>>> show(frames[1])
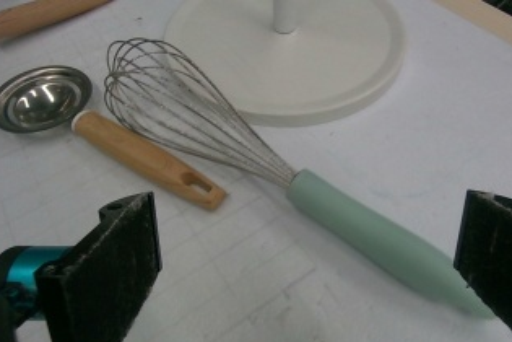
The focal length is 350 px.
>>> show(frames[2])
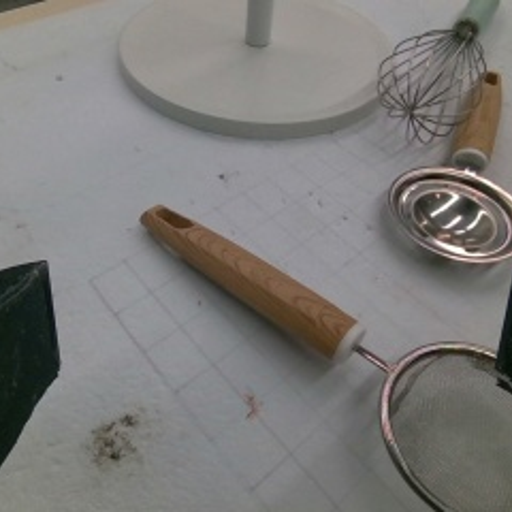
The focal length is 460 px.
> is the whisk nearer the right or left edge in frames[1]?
Left
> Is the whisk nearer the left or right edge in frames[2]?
Right
